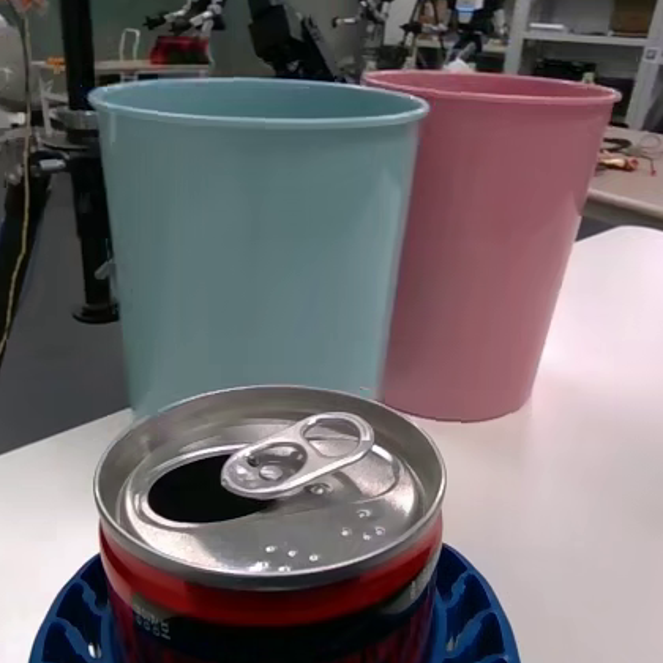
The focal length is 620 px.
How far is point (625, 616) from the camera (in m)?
0.303
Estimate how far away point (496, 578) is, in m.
0.323
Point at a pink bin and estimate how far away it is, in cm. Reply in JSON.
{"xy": [493, 237], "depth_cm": 37.8}
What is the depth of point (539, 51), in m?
6.808
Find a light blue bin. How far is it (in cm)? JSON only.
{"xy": [258, 247], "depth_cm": 25.9}
